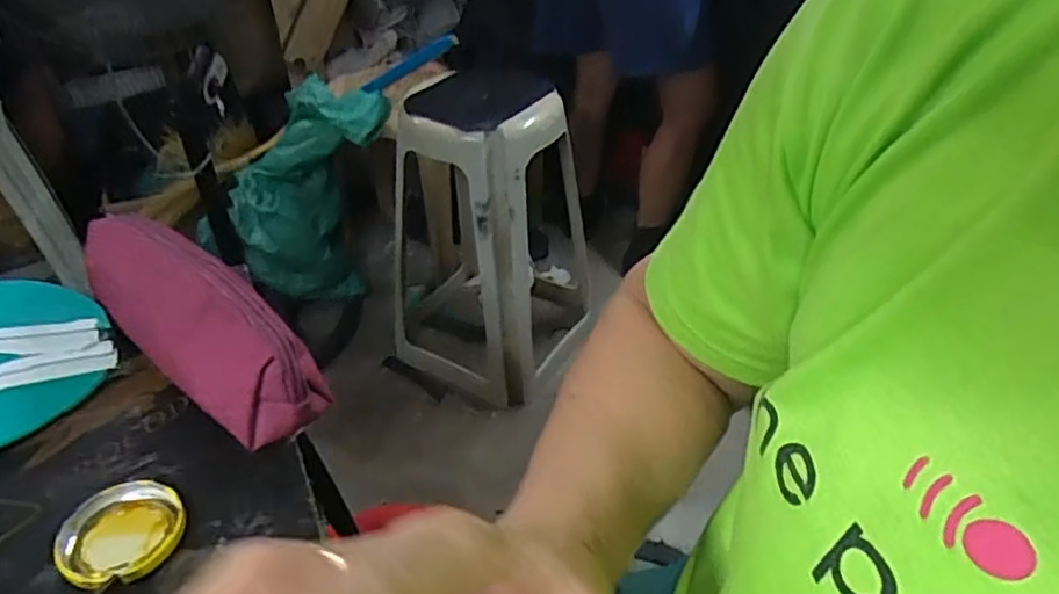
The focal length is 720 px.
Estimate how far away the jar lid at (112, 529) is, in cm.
37.6
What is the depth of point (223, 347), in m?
0.429
